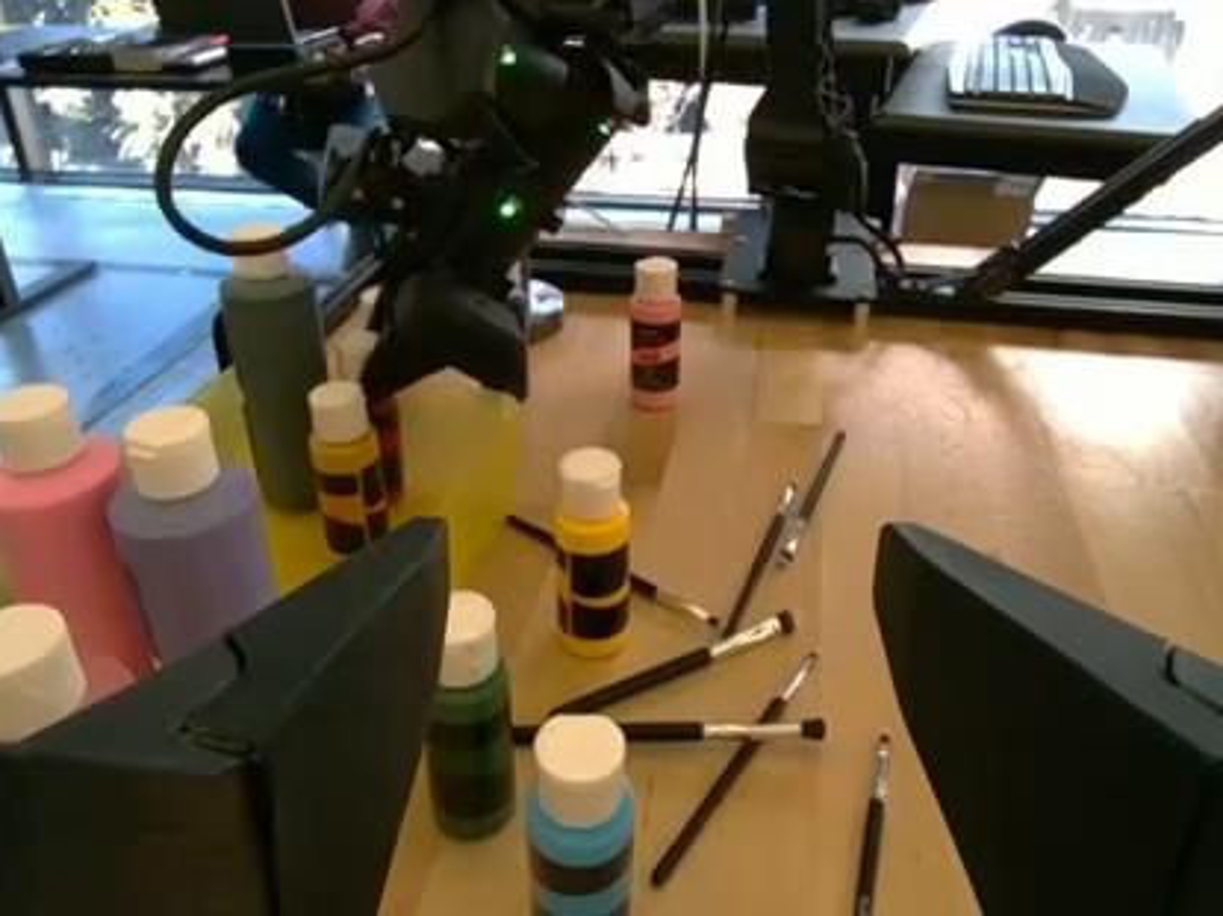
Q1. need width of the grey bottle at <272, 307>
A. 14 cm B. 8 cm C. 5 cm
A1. C. 5 cm

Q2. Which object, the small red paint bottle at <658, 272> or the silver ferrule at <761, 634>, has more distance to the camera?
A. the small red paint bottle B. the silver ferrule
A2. A. the small red paint bottle

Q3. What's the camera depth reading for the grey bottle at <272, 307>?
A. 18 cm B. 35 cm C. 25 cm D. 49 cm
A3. D. 49 cm

